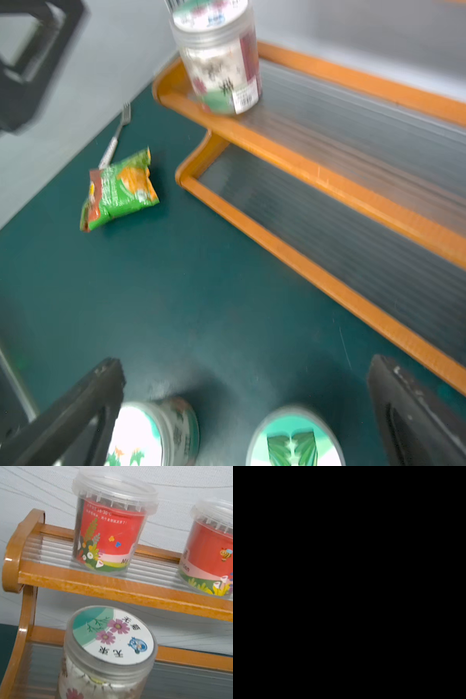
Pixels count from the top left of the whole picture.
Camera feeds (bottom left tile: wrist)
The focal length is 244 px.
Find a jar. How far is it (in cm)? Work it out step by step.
Position in the image: (103, 675)
Edge pixels: (61, 666), (146, 680)
Span in pixels = sqrt((146 - 61)^2 + (680 - 666)^2) = 86 px
Real span ≈ 7.3 cm
Depth = focal length * real span / span in pixels = 244 * 7.3 / 86 = 20.7 cm
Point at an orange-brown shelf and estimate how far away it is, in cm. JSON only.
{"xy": [135, 593], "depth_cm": 18.3}
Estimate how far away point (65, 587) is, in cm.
17.6
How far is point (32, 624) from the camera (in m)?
0.30
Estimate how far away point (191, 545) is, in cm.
21.3
